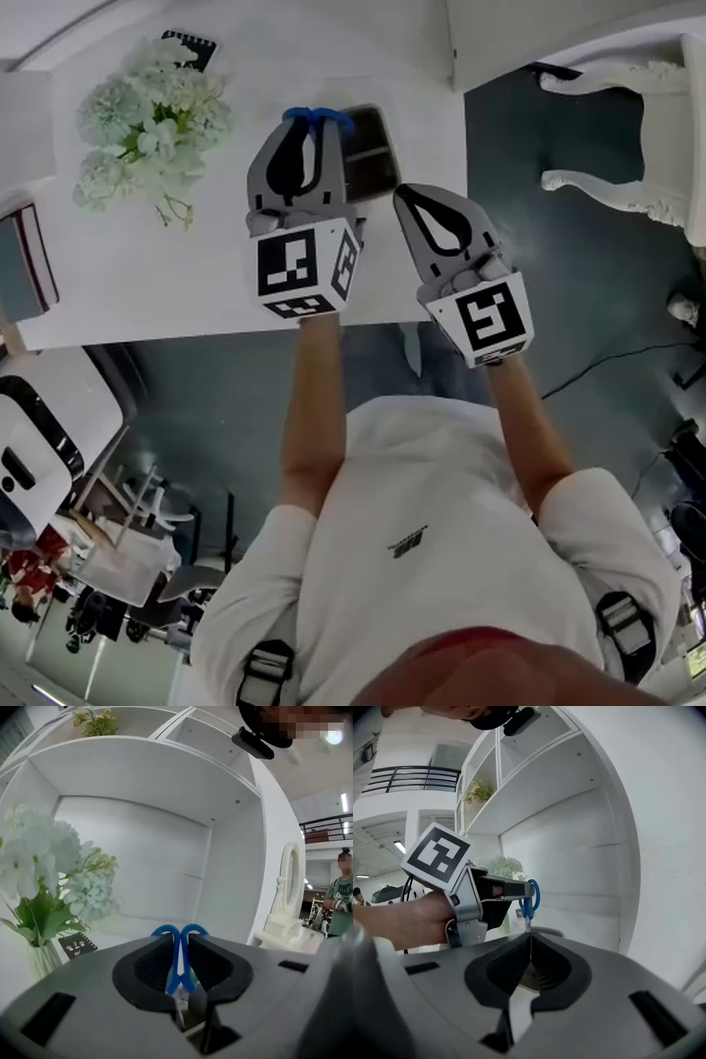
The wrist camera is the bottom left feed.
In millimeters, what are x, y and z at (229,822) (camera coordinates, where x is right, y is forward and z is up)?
(182, 309, 209)

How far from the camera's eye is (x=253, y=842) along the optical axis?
216 millimetres

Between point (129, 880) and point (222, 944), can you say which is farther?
point (129, 880)

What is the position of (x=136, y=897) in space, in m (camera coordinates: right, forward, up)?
(-0.141, 0.357, -0.053)

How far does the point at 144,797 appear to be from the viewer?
301 mm

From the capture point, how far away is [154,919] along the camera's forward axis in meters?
0.373

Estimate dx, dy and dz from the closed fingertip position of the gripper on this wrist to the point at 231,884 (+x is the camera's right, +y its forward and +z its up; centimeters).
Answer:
(14.5, 16.3, 4.7)

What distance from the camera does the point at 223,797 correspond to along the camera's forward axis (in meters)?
0.235

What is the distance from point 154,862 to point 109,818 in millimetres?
241

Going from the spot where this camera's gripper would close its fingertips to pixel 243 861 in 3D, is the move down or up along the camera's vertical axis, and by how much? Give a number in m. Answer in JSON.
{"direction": "up", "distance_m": 0.109}

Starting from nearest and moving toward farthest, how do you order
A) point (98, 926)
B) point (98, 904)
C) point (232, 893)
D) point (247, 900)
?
point (98, 904) < point (247, 900) < point (232, 893) < point (98, 926)

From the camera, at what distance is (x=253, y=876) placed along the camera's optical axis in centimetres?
21.1

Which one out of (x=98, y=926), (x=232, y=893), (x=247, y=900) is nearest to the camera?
(x=247, y=900)

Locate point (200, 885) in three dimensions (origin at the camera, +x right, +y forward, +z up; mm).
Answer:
(99, 424, -13)

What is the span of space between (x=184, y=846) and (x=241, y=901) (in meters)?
0.284

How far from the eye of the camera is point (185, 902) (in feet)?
1.349

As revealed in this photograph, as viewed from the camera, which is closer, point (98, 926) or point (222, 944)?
point (222, 944)

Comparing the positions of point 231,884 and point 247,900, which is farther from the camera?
point 231,884

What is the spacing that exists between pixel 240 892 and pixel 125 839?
1.322 ft

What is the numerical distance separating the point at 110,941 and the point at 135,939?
3.43 inches

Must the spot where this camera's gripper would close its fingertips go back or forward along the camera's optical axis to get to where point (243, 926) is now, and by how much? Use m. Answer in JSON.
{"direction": "forward", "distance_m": 0.102}

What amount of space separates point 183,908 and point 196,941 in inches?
12.85

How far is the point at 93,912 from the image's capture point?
0.066 m

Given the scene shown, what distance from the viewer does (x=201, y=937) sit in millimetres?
92

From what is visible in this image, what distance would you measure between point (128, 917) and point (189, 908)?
9.35 inches

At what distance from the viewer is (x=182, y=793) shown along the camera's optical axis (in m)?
0.259

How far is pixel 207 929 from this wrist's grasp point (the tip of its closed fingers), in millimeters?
272
